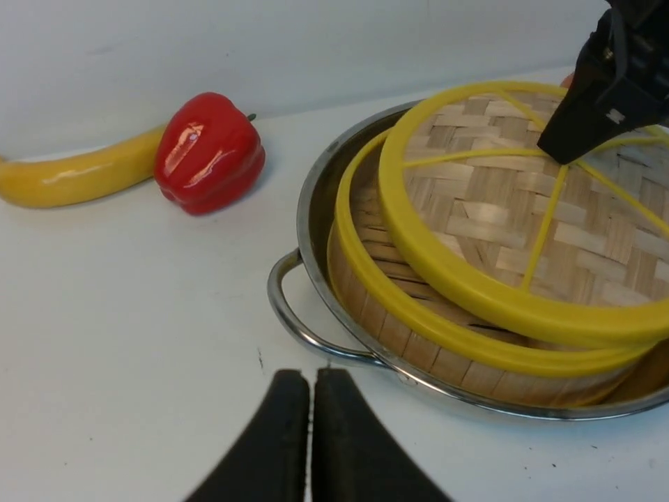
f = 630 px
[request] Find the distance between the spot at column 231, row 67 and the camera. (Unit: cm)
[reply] Approximately 55.2 cm.
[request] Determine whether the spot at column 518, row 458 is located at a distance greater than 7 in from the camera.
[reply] Yes.
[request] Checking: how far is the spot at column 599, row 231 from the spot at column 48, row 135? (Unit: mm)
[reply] Approximately 447 mm.
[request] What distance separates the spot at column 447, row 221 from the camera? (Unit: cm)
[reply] Approximately 36.2 cm.
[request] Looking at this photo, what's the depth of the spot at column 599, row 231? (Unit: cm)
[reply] Approximately 36.8 cm.
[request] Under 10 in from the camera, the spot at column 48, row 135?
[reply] No.
